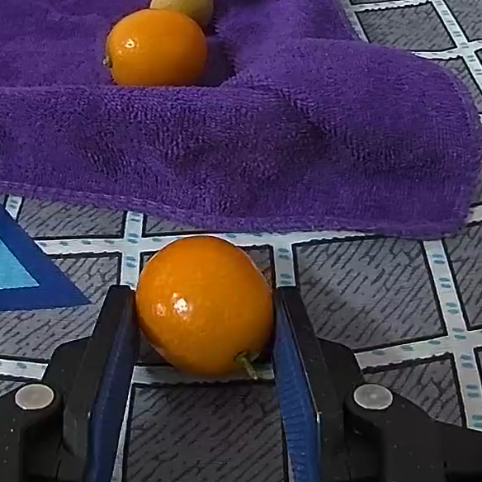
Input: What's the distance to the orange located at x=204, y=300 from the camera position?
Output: 103 mm
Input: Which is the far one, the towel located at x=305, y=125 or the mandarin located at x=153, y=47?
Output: the mandarin
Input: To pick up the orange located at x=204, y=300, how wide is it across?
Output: 28 mm
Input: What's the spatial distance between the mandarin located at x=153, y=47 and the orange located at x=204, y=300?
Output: 88 mm
